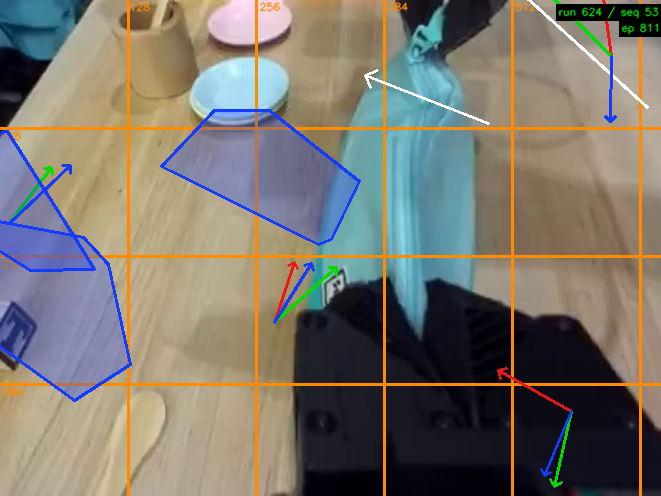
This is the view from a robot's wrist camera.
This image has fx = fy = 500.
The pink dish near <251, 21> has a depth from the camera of 0.473 meters.
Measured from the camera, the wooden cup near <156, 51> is 0.382 meters away.
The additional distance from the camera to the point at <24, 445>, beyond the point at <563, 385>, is 0.122 meters.
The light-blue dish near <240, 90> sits 0.403 meters from the camera.
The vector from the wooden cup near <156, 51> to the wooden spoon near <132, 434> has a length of 0.286 meters.
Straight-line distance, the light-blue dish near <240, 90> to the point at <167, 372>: 0.240 meters.
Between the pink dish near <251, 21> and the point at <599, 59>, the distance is 0.303 meters.
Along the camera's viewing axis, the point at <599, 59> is 0.431 meters out.
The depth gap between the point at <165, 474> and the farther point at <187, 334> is 0.046 meters.
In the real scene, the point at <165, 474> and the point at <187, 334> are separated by 0.075 meters, point to point.
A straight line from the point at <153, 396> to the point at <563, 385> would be 0.201 meters long.
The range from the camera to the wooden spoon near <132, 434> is 0.241 meters.
